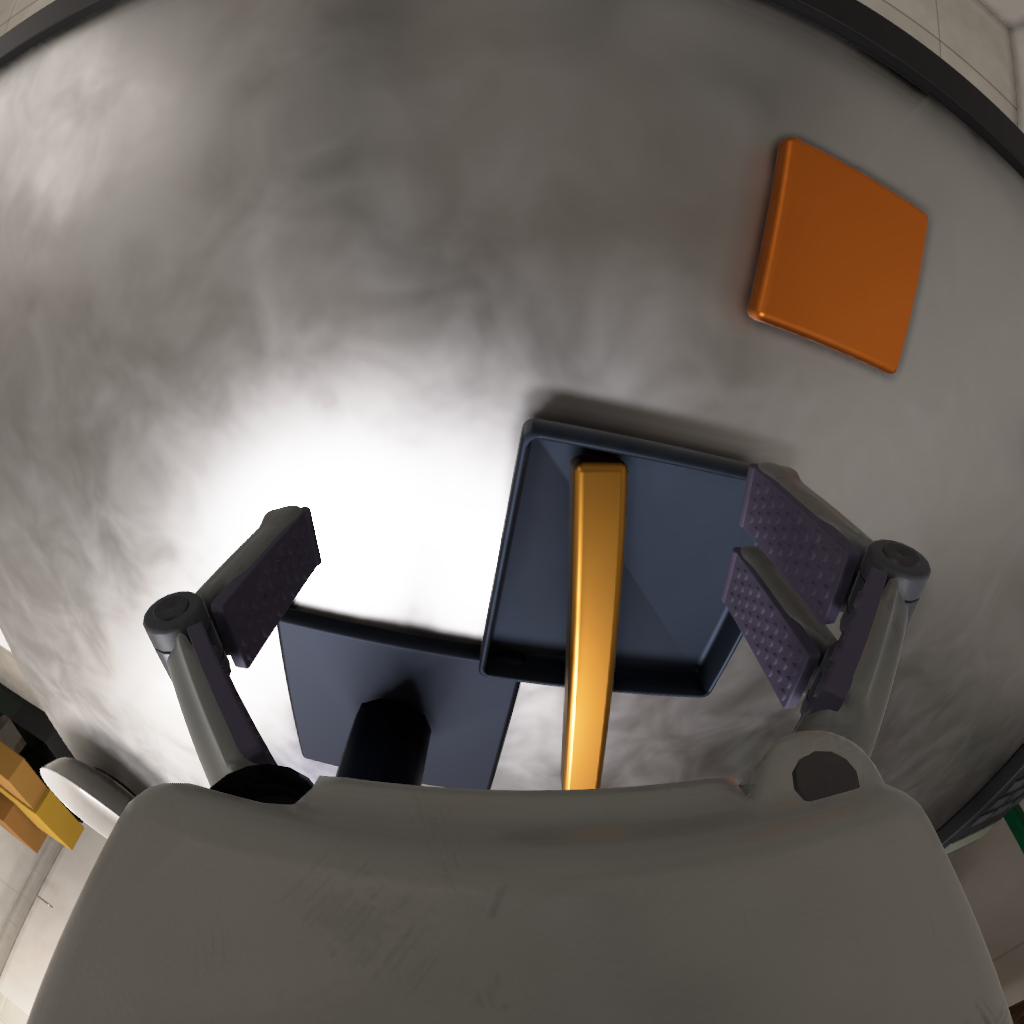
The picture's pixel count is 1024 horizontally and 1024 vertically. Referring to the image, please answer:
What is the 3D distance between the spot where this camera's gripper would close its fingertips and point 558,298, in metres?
0.103

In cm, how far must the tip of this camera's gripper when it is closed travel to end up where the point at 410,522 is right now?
10.5

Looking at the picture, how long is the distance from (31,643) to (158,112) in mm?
475

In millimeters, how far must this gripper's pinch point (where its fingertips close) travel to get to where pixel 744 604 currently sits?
64

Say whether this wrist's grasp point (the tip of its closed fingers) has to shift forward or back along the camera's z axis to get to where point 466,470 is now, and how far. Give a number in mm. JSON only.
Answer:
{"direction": "forward", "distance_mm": 80}

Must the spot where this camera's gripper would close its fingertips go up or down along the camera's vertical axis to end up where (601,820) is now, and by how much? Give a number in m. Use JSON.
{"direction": "down", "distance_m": 0.022}

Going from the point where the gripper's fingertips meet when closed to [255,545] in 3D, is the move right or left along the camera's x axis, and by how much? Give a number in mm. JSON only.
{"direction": "left", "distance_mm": 66}

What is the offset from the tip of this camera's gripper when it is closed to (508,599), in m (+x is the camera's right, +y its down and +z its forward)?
(-0.005, 0.037, 0.106)

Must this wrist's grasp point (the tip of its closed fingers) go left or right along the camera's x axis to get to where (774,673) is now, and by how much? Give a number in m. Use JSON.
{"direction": "right", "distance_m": 0.061}

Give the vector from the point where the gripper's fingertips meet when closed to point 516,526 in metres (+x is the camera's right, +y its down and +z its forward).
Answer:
(-0.002, 0.000, 0.088)

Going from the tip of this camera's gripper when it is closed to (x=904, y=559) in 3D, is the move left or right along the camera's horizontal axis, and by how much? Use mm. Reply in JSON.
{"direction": "right", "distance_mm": 70}

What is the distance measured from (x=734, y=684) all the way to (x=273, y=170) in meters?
0.368

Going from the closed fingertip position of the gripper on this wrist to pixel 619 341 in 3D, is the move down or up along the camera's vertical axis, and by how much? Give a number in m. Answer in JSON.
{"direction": "up", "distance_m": 0.075}

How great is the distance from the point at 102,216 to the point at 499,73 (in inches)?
8.16

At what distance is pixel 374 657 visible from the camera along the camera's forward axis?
24.5cm

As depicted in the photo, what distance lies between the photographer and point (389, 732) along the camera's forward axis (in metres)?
0.239

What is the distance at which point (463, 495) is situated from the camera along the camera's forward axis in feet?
0.706

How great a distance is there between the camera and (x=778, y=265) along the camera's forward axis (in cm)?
15.3

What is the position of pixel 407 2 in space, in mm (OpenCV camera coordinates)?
(-44, -212, 116)

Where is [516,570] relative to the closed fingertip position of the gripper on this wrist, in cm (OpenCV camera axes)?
(-0.2, 2.1, 9.8)
